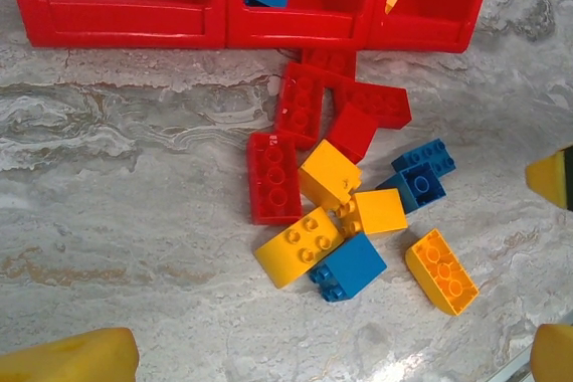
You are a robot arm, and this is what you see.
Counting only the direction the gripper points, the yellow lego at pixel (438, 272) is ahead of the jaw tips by nineteen centimetres.
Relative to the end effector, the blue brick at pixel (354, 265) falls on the right.
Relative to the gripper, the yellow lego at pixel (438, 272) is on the right.
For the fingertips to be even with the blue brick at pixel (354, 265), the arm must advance sixteen centimetres.
